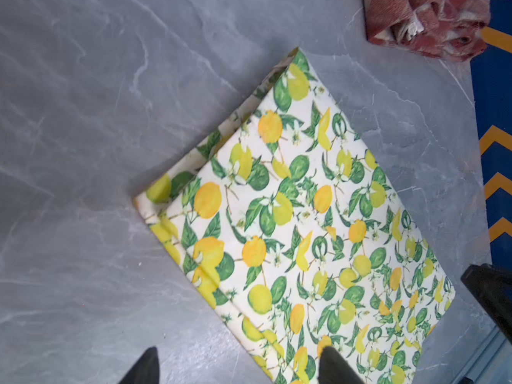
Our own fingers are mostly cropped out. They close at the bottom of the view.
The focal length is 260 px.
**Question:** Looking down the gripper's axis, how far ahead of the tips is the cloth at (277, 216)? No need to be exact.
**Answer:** About 13 centimetres

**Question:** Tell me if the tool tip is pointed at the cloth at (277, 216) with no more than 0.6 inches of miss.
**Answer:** No

